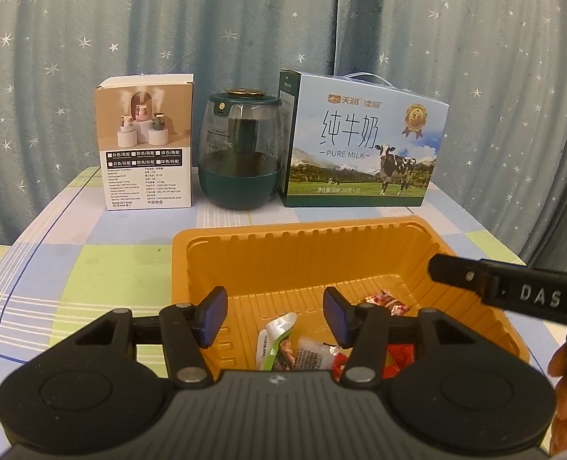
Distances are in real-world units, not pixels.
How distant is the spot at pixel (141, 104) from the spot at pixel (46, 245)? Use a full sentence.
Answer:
The vector from the spot at pixel (46, 245) to the spot at pixel (141, 104) has a length of 9in.
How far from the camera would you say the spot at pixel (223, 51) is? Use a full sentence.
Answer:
From the lens, the spot at pixel (223, 51) is about 20in away.
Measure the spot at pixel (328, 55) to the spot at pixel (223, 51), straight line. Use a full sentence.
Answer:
The estimated distance from the spot at pixel (223, 51) to the spot at pixel (328, 55) is 9in.
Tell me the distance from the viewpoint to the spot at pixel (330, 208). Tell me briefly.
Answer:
The spot at pixel (330, 208) sits 18in from the camera.
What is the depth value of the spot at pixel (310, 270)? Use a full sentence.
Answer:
The z-distance from the camera to the spot at pixel (310, 270) is 11in.
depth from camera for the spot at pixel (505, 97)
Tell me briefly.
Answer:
The spot at pixel (505, 97) sits 26in from the camera.
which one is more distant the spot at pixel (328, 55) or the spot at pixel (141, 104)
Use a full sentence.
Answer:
Given the spot at pixel (328, 55) and the spot at pixel (141, 104), the farther one from the lens is the spot at pixel (328, 55).
